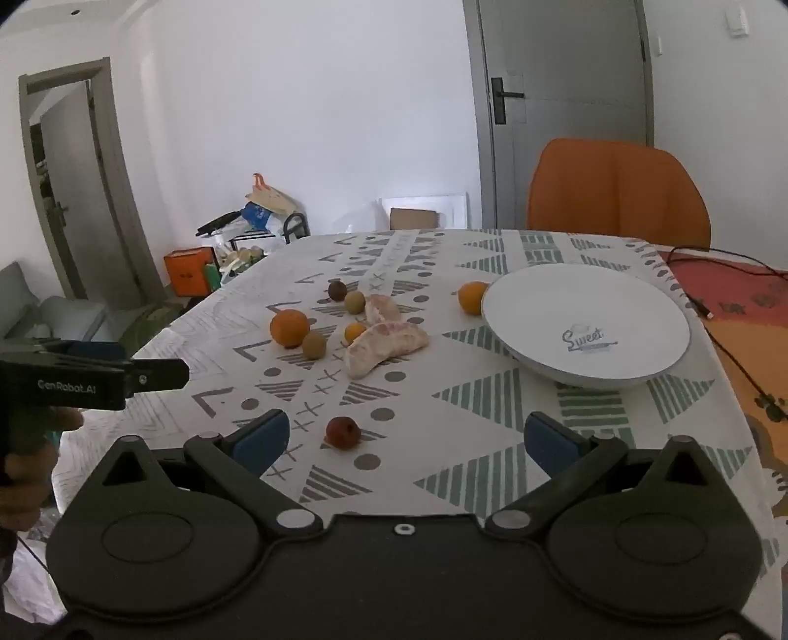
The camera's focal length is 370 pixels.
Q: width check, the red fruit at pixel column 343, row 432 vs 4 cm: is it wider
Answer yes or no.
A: No
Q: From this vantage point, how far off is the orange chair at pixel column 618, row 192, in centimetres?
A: 76.1 cm
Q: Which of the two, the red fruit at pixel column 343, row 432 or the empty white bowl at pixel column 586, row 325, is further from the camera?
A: The empty white bowl
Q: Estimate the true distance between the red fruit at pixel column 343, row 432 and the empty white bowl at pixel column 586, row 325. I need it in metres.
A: 0.266 m
